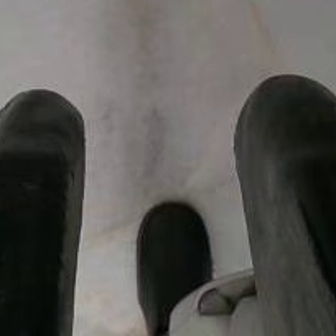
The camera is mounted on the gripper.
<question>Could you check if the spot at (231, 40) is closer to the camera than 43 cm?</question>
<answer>no</answer>
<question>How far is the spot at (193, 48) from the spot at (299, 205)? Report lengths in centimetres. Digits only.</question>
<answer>58.7</answer>
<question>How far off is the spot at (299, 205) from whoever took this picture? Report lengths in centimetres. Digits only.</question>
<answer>7.4</answer>
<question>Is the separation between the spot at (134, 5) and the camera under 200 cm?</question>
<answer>yes</answer>
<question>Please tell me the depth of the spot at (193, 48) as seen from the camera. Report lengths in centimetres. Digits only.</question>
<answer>64.9</answer>
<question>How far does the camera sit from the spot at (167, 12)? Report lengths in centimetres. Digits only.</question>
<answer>64.5</answer>
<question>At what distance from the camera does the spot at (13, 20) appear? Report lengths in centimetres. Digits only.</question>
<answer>63.4</answer>
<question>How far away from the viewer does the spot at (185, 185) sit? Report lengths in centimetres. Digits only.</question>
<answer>65.8</answer>
